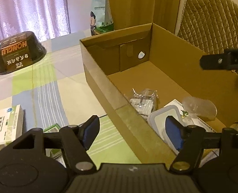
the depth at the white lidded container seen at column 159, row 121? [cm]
29.1 centimeters
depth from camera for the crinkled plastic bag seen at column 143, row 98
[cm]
36.1 centimeters
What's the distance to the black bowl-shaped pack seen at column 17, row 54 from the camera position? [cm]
46.6 centimeters
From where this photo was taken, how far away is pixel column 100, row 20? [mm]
511 millimeters
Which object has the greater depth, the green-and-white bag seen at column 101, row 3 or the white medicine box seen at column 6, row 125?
The green-and-white bag
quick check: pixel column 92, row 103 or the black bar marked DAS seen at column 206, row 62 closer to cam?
The black bar marked DAS seen at column 206, row 62
